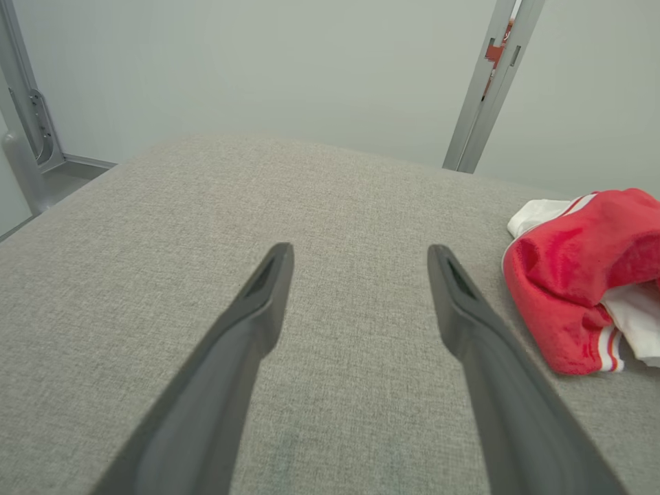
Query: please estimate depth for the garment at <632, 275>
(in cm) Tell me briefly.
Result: 18 centimeters from the camera.
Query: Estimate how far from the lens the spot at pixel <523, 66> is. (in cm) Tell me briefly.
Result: About 58 centimeters from the camera.
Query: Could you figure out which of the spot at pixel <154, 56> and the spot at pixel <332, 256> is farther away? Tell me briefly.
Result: Looks like the spot at pixel <154, 56>.
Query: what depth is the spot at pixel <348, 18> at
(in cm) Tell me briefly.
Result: It's roughly 59 centimeters from the lens.
